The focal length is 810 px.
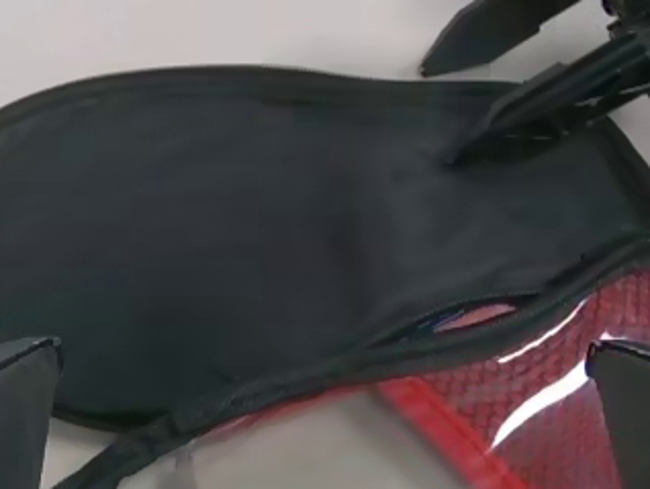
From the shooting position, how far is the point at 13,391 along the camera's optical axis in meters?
0.085

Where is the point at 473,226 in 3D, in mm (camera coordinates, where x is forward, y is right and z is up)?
(281, 50, 6)

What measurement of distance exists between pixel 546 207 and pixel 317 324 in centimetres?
9.3

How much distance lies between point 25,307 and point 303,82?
15.1cm

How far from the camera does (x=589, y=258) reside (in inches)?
10.62

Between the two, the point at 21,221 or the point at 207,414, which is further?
the point at 21,221

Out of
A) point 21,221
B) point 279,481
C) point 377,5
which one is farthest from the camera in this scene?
point 377,5

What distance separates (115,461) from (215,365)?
4.2cm

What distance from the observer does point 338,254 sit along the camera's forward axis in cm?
27.5

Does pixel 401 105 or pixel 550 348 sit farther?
pixel 401 105

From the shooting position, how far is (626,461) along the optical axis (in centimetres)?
9.9

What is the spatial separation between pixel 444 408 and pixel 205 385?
2.76 inches

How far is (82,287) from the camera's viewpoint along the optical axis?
0.265 metres

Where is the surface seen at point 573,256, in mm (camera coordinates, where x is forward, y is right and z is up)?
(270, 80, -4)

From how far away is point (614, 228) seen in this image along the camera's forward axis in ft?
0.917

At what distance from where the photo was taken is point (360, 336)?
0.251m

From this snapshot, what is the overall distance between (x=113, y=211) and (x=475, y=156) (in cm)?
13.5

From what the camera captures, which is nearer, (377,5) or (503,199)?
(503,199)

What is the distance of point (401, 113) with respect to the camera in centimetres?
32.7

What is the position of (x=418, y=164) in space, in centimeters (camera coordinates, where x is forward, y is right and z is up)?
(30.5, 3.4, 2.9)

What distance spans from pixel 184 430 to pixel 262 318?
4.7 centimetres

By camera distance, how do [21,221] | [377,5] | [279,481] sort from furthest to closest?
[377,5] > [21,221] > [279,481]

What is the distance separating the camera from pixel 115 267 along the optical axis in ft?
0.892
